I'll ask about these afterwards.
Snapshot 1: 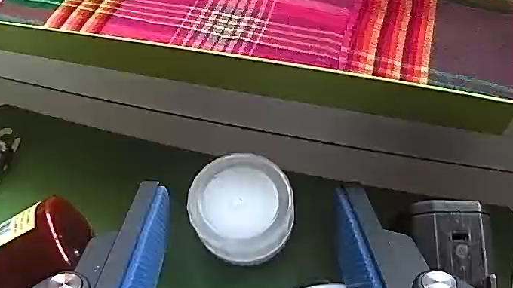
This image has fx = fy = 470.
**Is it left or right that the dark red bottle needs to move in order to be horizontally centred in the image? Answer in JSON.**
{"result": "right"}

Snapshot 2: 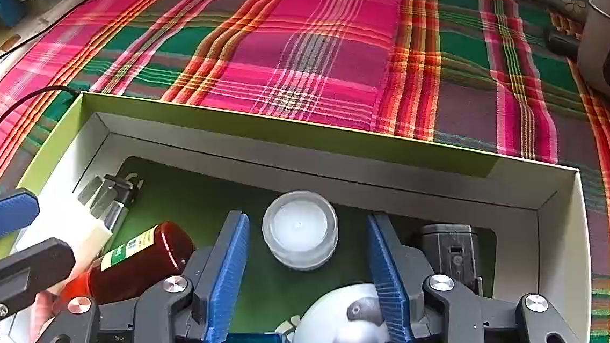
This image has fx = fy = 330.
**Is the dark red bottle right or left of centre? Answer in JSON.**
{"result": "left"}

